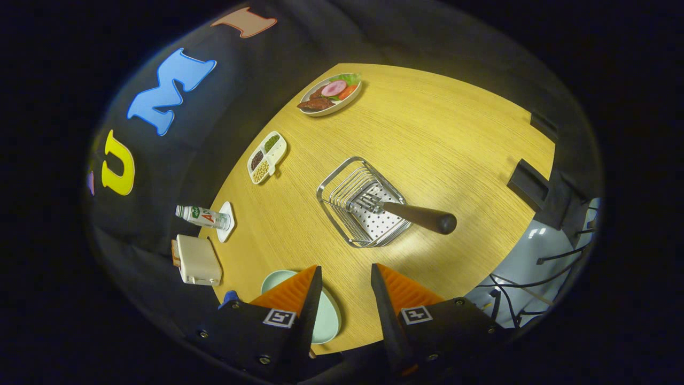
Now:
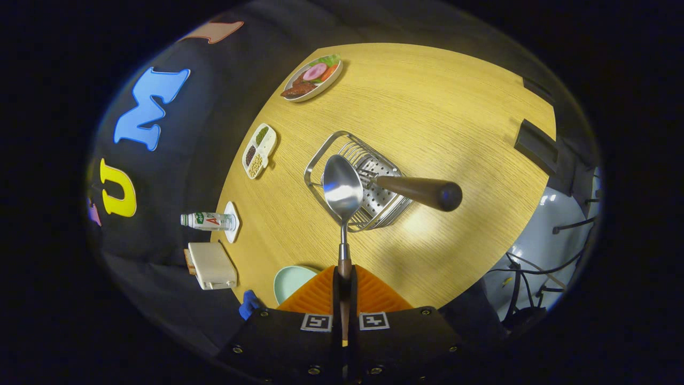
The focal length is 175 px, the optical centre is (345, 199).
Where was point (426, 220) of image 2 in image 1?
[418, 244]
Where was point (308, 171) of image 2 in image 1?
[320, 188]
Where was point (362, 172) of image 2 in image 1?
[366, 196]
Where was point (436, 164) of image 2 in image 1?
[434, 196]
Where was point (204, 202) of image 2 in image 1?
[200, 197]
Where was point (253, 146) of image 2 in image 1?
[261, 152]
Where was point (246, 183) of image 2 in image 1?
[247, 187]
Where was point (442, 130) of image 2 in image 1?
[444, 164]
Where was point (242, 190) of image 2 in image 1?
[243, 192]
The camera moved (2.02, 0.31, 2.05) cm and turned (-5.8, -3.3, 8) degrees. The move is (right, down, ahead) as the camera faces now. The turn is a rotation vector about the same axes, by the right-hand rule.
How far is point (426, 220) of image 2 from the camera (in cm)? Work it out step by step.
In image 1: (418, 244)
Lens distortion: too large to triangulate
Estimated depth ≈ 19.6 cm
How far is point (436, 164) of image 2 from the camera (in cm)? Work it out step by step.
In image 1: (434, 196)
Lens distortion: too large to triangulate
Estimated depth ≈ 19.5 cm
